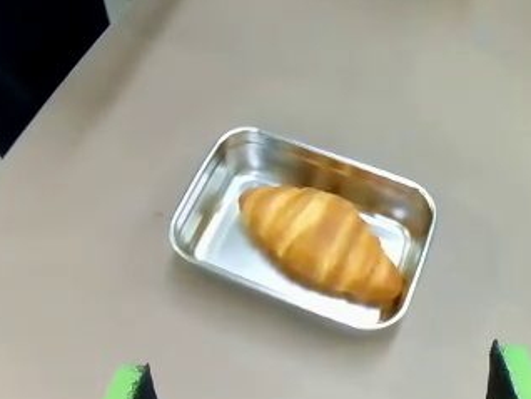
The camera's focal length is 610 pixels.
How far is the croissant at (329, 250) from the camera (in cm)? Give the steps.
Physical span ≈ 13.4 cm
Opposite edges: (266, 187), (385, 306)
Span in the image = √((385 - 266)² + (306 - 187)²) = 168 px
Distance from the camera = focal length × physical span / span in the image = 610 × 13.4 / 168 = 48.7 cm
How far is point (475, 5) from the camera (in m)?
0.659
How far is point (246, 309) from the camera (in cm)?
46.9
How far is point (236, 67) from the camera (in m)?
0.595
